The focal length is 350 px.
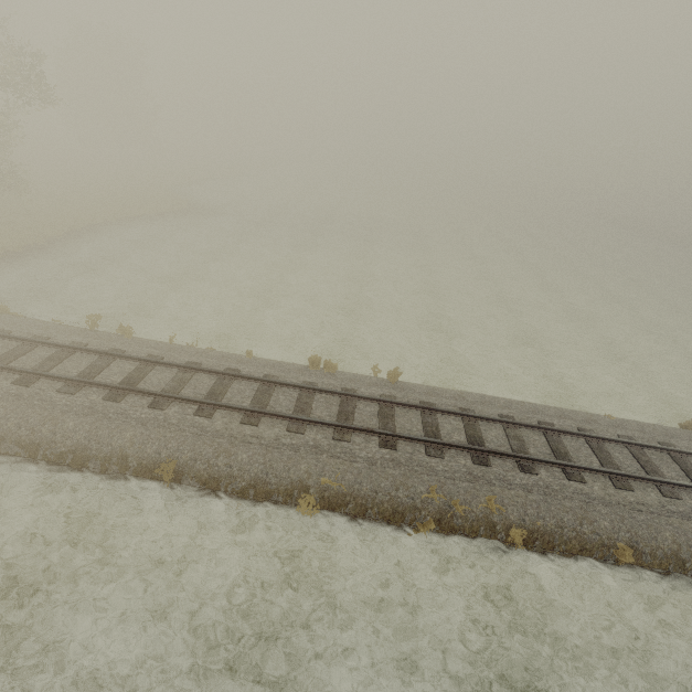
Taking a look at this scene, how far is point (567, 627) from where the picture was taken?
831cm

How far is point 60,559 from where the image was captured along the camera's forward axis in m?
8.12

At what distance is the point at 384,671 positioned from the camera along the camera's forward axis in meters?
7.19

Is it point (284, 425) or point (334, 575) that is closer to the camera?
point (334, 575)

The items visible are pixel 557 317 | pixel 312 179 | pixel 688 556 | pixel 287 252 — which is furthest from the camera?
pixel 312 179

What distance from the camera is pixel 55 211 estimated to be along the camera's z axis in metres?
26.0

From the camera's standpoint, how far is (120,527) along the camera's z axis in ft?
29.2

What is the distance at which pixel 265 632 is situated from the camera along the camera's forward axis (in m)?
7.47

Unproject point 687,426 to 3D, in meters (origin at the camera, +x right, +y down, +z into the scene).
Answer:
(13.72, 3.24, 14.17)

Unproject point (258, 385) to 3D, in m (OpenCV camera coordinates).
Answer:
(-2.98, 1.36, 12.10)

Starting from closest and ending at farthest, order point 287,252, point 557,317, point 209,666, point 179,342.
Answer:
point 209,666, point 179,342, point 557,317, point 287,252

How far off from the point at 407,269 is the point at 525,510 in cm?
2143

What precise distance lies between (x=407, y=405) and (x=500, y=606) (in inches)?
229

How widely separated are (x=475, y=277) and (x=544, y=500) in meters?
22.0

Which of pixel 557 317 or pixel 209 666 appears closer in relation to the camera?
pixel 209 666

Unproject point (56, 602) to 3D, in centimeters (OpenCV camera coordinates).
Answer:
(-609, 540, 744)

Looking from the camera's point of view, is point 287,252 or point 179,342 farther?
point 287,252

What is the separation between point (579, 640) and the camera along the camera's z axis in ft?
26.6

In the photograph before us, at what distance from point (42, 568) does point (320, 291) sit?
1775cm
